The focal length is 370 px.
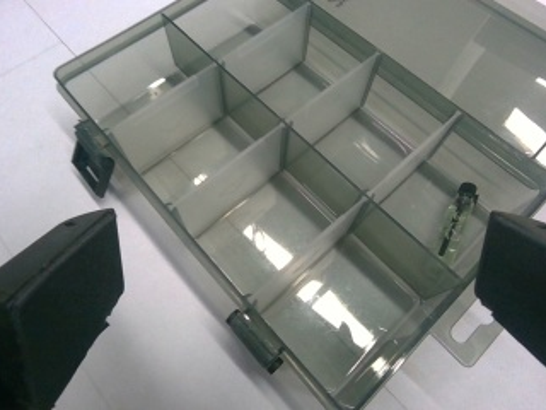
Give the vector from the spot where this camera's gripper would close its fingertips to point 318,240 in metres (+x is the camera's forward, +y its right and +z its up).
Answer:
(0.029, 0.011, -0.007)

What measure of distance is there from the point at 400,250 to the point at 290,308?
5.5 cm

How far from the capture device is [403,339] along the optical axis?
139mm

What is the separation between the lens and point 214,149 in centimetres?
20.5

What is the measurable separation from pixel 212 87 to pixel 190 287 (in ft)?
0.328

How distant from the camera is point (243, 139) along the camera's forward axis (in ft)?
0.679

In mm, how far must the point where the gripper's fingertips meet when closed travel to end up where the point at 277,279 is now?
35

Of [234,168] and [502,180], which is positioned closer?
[234,168]

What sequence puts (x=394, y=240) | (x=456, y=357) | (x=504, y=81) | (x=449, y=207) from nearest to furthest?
(x=456, y=357) → (x=394, y=240) → (x=449, y=207) → (x=504, y=81)

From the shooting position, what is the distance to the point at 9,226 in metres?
0.186

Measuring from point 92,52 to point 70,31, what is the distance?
0.294 ft

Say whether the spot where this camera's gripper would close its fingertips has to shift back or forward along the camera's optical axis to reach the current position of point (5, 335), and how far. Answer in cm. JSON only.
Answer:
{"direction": "back", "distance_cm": 5.7}

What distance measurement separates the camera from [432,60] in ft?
0.770

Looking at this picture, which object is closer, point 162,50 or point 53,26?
point 162,50

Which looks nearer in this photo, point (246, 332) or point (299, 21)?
point (246, 332)

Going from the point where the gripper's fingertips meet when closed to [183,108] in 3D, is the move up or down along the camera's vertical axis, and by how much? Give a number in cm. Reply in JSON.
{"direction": "up", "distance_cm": 5.5}

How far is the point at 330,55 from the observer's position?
0.769ft

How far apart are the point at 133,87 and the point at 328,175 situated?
0.418 feet

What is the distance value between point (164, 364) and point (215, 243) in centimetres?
5.9

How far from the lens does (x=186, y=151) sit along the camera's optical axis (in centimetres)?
20.4

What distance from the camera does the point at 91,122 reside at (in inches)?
6.43

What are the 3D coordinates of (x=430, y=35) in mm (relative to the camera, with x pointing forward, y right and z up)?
(244, 103, 111)

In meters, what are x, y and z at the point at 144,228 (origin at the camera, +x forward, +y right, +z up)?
(0.187, -0.066, -0.012)

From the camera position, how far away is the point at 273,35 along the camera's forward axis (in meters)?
0.193

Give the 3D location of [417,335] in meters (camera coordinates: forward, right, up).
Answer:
(0.132, 0.051, -0.046)

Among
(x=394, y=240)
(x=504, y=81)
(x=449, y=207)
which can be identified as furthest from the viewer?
(x=504, y=81)

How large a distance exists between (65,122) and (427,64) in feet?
0.730
